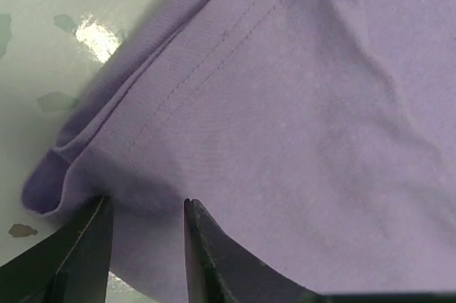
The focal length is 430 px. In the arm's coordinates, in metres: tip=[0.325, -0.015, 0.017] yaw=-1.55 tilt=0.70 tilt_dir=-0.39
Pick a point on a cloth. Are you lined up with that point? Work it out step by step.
Cloth: at (254, 101)
Spot straight below the gripper: (140, 199)
Offset right in the picture: about 0.044 m
Offset up in the picture: about 0.035 m
Picture right, in the arm's axes = (cos(yaw), sin(yaw)) = (cos(-1.55), sin(-1.55)) = (0.021, -1.000)
Picture up, in the arm's axes = (-sin(yaw), cos(yaw)) = (1.000, 0.021)
Move = offset right * picture right + offset up * picture up = 0.044 * (0.021, -1.000) + 0.035 * (1.000, 0.021) = (0.036, -0.043) m
Goal = tip + move = (0.325, -0.015) + (0.036, -0.043) = (0.361, -0.058) m
Distance to move = sqrt(0.036^2 + (-0.043)^2) = 0.056 m
Lined up (within 0.02 m)? 0.056 >= 0.02, so no
